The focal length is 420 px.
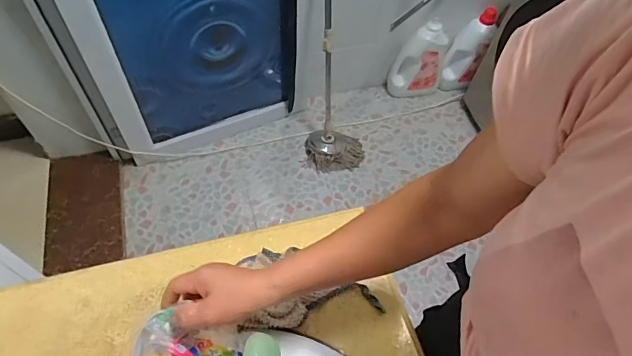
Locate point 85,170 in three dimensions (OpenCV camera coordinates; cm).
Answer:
(-79.4, -2.6, 143.3)

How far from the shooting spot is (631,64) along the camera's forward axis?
202 mm

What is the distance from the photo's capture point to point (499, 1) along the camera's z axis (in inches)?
69.68

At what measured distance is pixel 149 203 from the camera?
145.9cm

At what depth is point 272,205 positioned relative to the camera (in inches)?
59.19

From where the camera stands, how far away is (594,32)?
0.725ft

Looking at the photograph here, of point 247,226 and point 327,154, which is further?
point 327,154

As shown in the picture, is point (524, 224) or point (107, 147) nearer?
point (524, 224)

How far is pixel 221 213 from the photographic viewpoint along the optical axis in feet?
4.794

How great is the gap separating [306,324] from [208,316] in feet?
0.546

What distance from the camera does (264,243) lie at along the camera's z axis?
0.602 metres

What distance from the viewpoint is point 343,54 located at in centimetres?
166.8

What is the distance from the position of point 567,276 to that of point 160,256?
0.495 metres

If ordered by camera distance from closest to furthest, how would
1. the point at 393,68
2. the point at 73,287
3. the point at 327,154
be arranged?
the point at 73,287 < the point at 327,154 < the point at 393,68

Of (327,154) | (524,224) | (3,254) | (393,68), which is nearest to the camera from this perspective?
(524,224)

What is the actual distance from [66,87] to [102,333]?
3.166ft

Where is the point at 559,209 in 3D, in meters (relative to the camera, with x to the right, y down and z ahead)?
(0.132, 0.017, 0.229)

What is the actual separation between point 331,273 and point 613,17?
0.306 meters

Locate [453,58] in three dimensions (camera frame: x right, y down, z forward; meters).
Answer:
(0.592, -0.511, 1.823)

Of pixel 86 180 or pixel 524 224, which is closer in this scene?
pixel 524 224

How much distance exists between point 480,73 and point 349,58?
0.574 metres

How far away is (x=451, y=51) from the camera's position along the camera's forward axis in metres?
1.788

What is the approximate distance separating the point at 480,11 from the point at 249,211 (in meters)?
1.254
